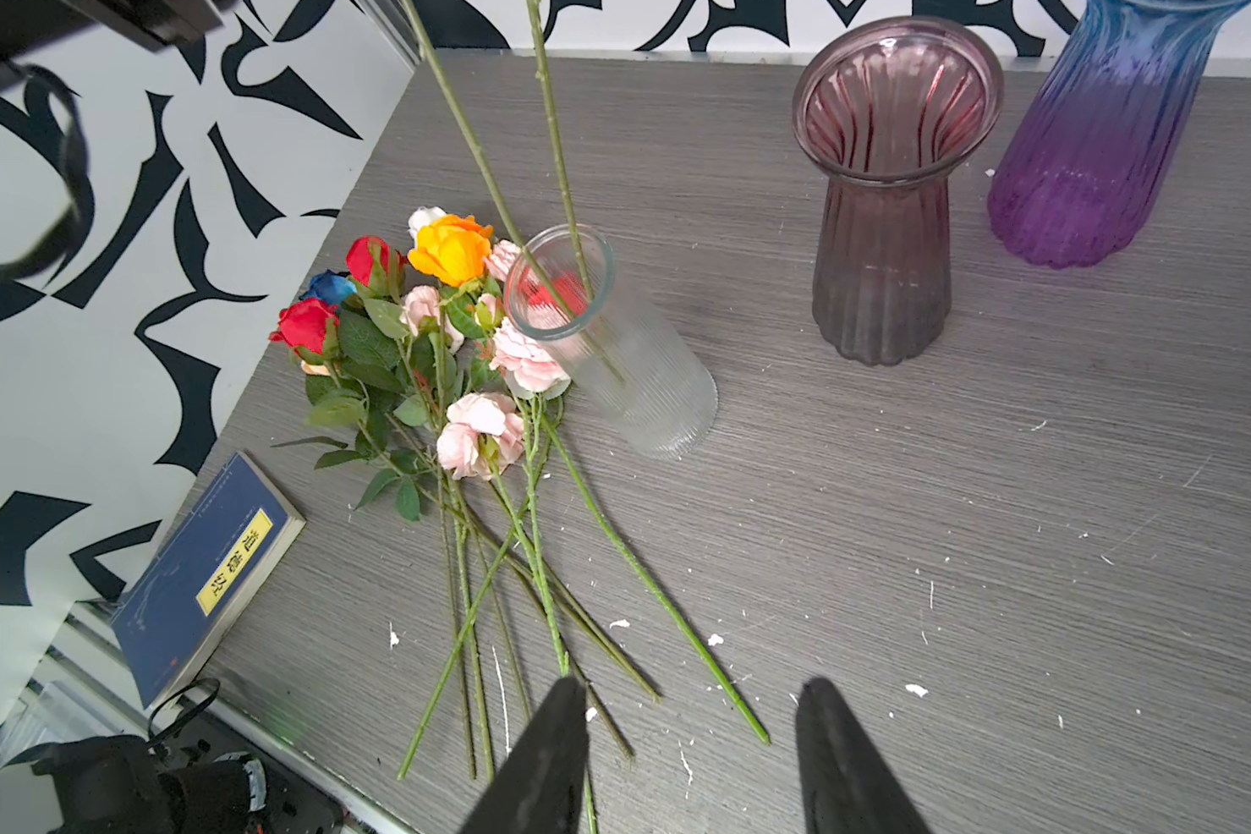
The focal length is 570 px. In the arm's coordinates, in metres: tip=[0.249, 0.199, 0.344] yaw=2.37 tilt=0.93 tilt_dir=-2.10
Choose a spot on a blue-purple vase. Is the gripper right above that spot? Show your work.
Blue-purple vase: pixel (1132, 87)
Going straight down, the gripper lands at: (838, 667)
Gap right in the picture ≈ 0.198 m
Gap up in the picture ≈ 0.272 m
Picture right, in the arm's axes = (cos(yaw), sin(yaw)) = (cos(2.37), sin(2.37)) = (-0.717, 0.697)
Picture up, in the arm's axes = (-sin(yaw), cos(yaw)) = (-0.697, -0.717)
Move = gap right × picture right + gap up × picture up = 0.198 × (-0.717, 0.697) + 0.272 × (-0.697, -0.717) = (-0.332, -0.057) m
Goal = tip + move = (0.249, 0.199) + (-0.332, -0.057) = (-0.083, 0.142) m
Distance to move = √((-0.332)² + (-0.057)²) = 0.337 m
Lined up (within 0.02 m)? 0.337 ≥ 0.02, so no
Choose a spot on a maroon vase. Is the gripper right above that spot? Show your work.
Maroon vase: pixel (886, 219)
Going straight down, the gripper lands at: (838, 667)
Gap right in the picture ≈ 0.059 m
Gap up in the picture ≈ 0.211 m
Picture right, in the arm's axes = (cos(yaw), sin(yaw)) = (cos(2.37), sin(2.37)) = (-0.717, 0.697)
Picture up, in the arm's axes = (-sin(yaw), cos(yaw)) = (-0.697, -0.717)
Move = gap right × picture right + gap up × picture up = 0.059 × (-0.717, 0.697) + 0.211 × (-0.697, -0.717) = (-0.189, -0.110) m
Goal = tip + move = (0.249, 0.199) + (-0.189, -0.110) = (0.060, 0.089) m
Distance to move = √((-0.189)² + (-0.110)²) = 0.219 m
Lined up (within 0.02 m)? 0.219 ≥ 0.02, so no
